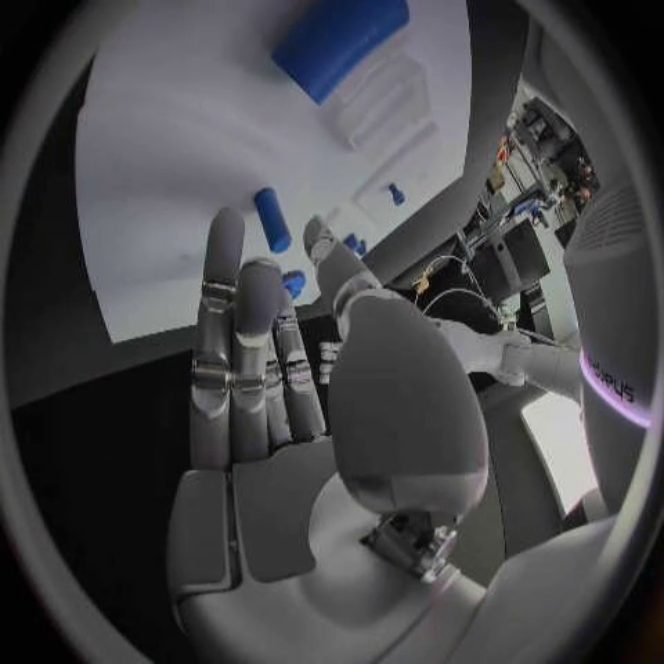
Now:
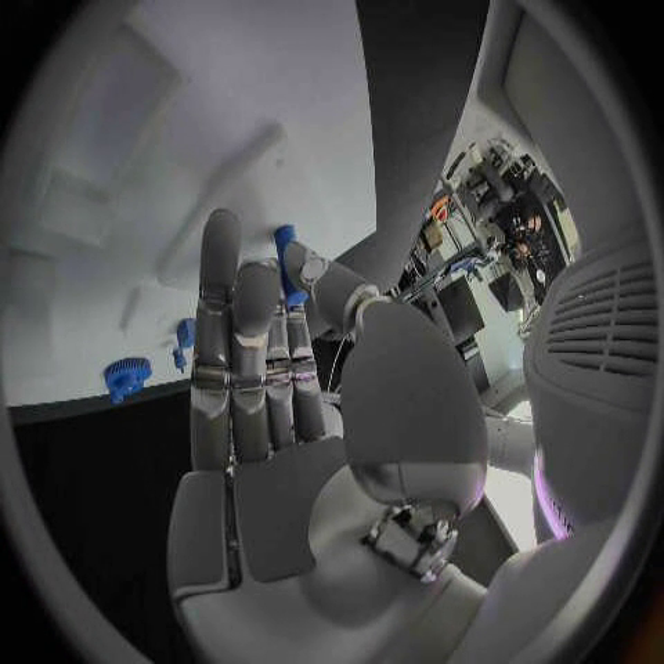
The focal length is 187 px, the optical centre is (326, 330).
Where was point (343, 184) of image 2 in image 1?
[450, 151]
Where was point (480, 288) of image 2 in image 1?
[546, 234]
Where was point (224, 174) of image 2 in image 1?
[408, 147]
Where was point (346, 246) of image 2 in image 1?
[442, 189]
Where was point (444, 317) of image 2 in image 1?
[511, 260]
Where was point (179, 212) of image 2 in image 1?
[382, 162]
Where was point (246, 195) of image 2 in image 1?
[412, 158]
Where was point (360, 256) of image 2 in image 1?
[445, 199]
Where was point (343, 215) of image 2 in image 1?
[446, 168]
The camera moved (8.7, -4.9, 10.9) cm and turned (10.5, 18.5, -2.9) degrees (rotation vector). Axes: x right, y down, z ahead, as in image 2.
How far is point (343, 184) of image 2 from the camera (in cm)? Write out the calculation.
Match in image 1: (450, 151)
Lens distortion: too large to triangulate
Estimated depth ≈ 12.6 cm
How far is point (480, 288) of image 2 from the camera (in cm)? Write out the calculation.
Match in image 1: (546, 234)
Lens distortion: too large to triangulate
Estimated depth ≈ 249.5 cm
